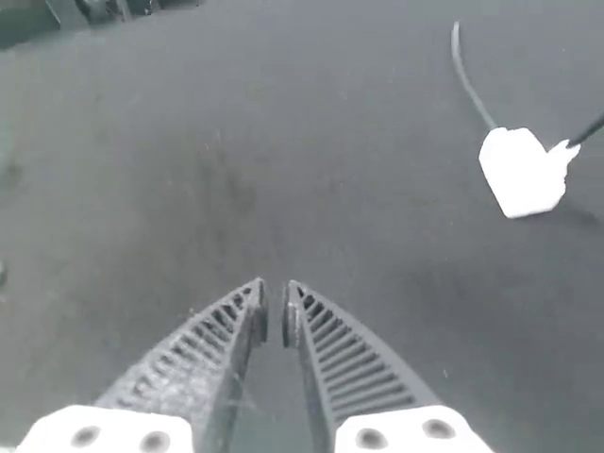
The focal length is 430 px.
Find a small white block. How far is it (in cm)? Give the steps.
Pixel: (521, 172)
Edges: (510, 218), (534, 135)
Apparent span = sqrt((534 - 510)^2 + (218 - 135)^2) = 86 px
Physical span: about 4.7 cm
Distance = focal length * physical span / apparent span = 430 * 4.7 / 86 = 23.5 cm
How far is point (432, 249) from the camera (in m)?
0.239
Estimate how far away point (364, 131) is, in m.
0.287
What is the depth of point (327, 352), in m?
0.101
